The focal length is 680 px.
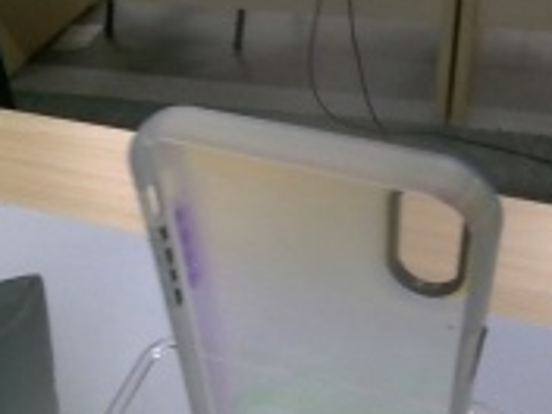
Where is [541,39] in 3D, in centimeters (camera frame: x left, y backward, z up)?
(-69.5, -178.0, 43.6)

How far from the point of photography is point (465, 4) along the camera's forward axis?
132.9 centimetres

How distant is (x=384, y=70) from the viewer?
1747 millimetres

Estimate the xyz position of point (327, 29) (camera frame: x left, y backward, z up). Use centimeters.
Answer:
(-14.7, -192.2, 48.7)

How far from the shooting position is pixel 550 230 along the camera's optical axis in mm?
340

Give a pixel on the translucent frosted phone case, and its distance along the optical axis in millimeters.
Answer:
(321,337), 156 millimeters

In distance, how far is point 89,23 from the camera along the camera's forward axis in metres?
2.127

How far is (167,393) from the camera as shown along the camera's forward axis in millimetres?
257

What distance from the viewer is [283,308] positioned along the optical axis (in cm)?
15.5

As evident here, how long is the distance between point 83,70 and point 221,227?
188.6cm

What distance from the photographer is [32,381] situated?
0.086 meters

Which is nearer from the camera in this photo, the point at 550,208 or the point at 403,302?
the point at 403,302

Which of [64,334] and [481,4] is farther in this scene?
[481,4]

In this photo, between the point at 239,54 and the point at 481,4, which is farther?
the point at 239,54

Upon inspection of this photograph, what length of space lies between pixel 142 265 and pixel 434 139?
129.9 centimetres

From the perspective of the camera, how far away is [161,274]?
0.523 feet

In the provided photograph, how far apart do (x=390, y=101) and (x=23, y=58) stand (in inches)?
40.43

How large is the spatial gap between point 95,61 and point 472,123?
1.047m
